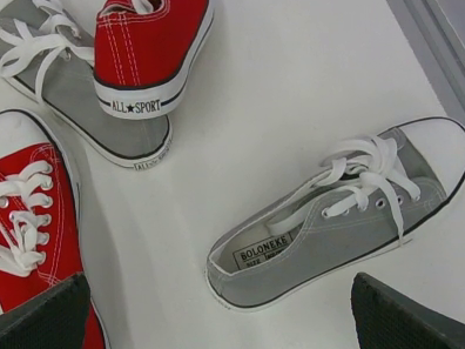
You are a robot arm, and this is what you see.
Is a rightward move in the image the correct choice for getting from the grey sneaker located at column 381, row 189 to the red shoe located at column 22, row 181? no
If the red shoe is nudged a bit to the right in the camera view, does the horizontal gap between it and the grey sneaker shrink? yes
